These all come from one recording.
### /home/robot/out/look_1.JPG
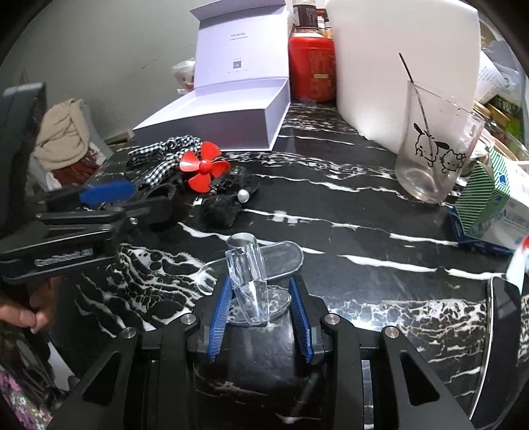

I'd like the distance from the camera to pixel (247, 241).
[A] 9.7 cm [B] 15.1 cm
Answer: [B]
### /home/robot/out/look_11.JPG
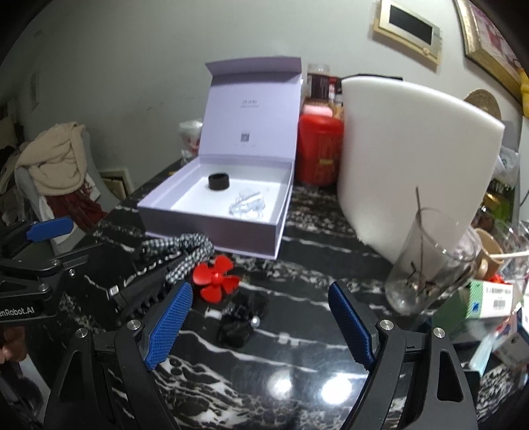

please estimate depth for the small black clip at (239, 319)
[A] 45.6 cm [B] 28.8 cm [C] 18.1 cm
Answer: [C]
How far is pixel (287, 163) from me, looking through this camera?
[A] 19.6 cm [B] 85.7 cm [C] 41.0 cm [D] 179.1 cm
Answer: [C]
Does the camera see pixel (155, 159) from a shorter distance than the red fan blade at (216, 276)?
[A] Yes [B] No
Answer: [B]
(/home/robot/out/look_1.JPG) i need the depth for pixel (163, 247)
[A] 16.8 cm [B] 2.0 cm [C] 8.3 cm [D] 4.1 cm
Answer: [A]
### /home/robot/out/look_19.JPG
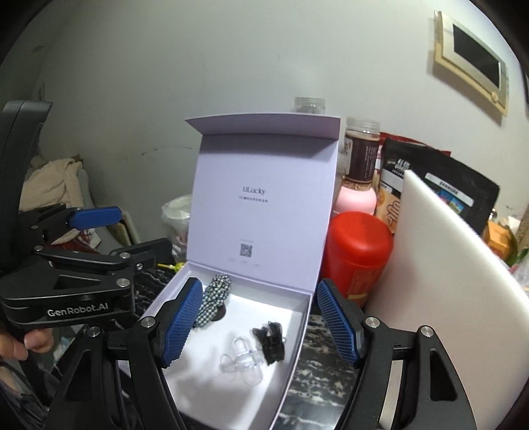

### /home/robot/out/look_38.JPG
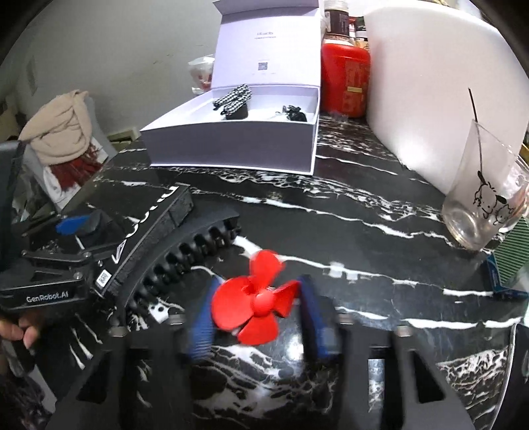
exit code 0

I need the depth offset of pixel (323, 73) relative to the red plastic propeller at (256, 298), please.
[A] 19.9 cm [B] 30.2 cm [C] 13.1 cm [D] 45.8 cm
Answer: [A]
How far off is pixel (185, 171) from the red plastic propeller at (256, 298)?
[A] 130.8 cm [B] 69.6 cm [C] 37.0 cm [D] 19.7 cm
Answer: [D]
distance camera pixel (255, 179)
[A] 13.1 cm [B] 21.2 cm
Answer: [B]
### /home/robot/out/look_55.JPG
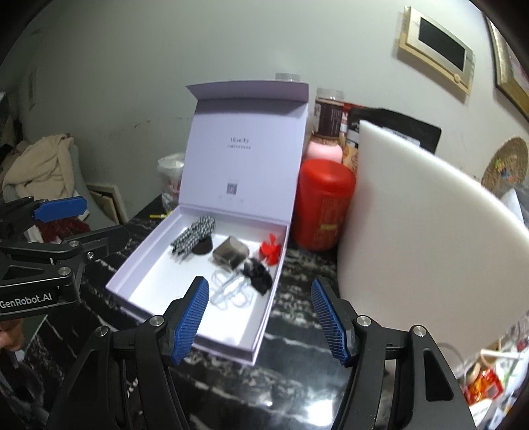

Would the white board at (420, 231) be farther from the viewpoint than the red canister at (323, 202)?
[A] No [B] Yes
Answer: [A]
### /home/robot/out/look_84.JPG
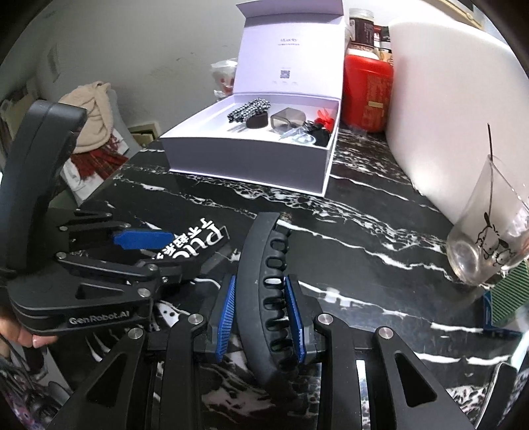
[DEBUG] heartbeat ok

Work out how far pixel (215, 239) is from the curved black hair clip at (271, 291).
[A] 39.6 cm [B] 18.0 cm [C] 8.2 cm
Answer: [C]
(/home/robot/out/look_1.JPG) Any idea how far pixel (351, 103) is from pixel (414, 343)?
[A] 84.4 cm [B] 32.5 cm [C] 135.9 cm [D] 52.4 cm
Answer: [B]
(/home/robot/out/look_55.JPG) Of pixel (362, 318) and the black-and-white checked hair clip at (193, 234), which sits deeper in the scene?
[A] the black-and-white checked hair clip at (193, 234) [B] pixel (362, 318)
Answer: [A]
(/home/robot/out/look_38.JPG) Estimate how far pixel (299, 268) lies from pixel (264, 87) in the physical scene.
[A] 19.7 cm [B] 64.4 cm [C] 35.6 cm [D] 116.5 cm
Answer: [C]
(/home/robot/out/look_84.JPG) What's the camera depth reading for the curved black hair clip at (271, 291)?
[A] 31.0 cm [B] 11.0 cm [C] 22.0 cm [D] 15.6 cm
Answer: [B]
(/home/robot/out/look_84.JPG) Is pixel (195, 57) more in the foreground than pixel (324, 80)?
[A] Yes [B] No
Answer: [B]
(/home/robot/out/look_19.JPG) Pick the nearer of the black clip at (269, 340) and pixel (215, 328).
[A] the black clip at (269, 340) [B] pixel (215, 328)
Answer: [A]
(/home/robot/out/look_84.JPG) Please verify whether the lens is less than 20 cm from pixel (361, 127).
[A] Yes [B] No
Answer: [B]
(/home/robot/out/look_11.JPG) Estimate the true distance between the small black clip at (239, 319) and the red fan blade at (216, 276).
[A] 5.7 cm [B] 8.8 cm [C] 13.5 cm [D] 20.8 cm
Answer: [A]
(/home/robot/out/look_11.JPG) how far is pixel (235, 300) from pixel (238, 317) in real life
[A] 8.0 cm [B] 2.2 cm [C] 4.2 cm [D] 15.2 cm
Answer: [B]
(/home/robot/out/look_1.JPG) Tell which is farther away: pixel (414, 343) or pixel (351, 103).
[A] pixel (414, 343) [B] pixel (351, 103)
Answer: [B]
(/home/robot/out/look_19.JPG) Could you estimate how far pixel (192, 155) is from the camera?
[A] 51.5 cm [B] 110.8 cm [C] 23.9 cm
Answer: [A]
